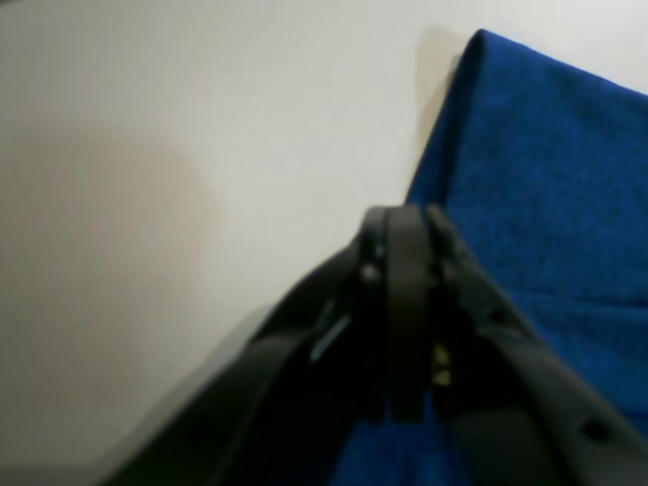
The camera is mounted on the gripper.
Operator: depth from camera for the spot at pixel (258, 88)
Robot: 7.4 in.
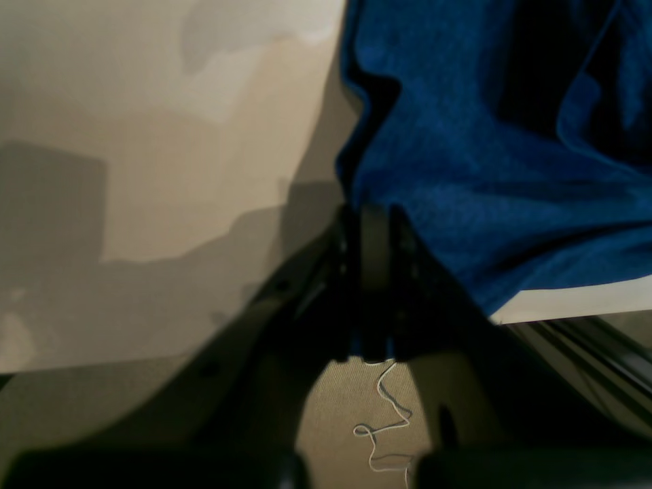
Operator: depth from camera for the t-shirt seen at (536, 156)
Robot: 5.9 in.
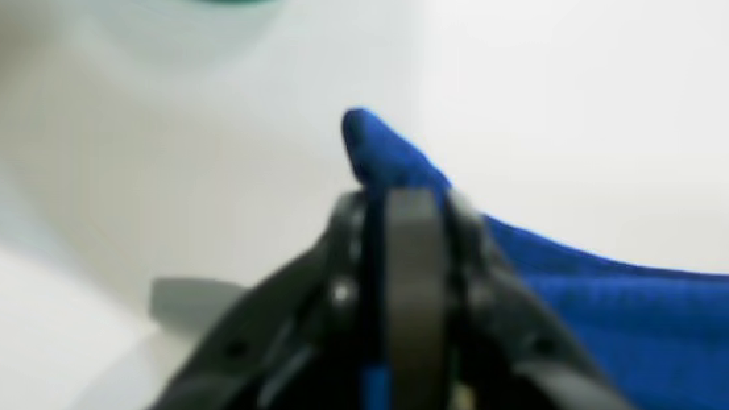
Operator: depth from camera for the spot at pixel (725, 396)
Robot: 7.4 in.
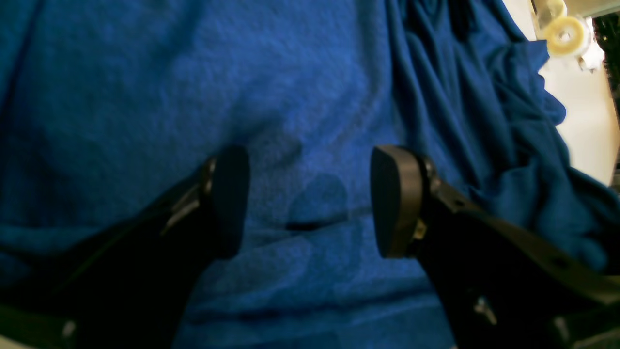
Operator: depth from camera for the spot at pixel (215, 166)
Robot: 3.3 in.
